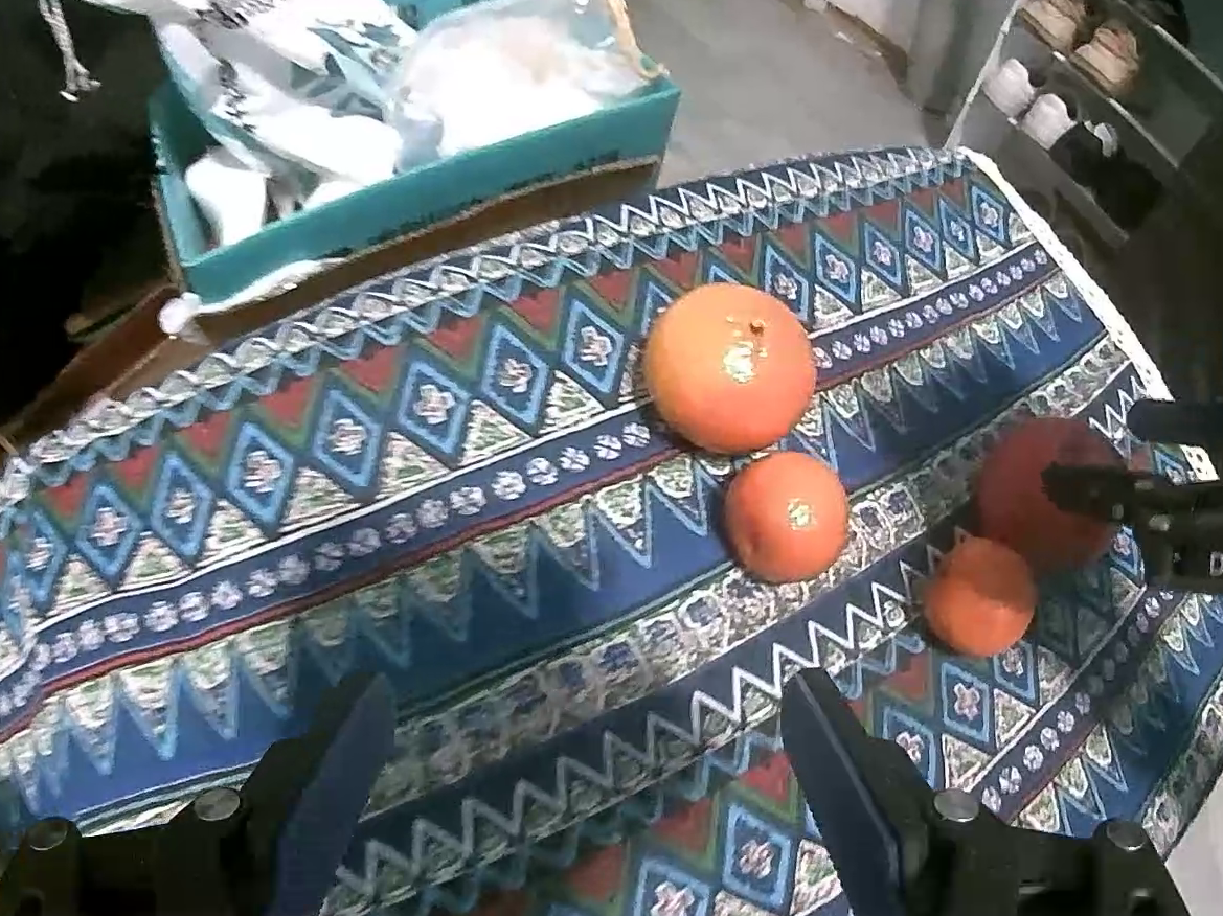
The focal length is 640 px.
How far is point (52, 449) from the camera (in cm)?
20.7
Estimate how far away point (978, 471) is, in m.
0.27
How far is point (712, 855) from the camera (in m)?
0.20
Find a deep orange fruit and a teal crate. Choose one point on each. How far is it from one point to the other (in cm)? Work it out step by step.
Deep orange fruit: pixel (730, 364), depth ≈ 21.8 cm
Teal crate: pixel (416, 199), depth ≈ 34.4 cm
Difference across the image ≈ 20.2 cm
Depth difference = 34.4 − 21.8 = 12.6 cm
Distance = √(difference across the image² + depth difference²) = √(20.2² + 12.6²) = 23.8 cm
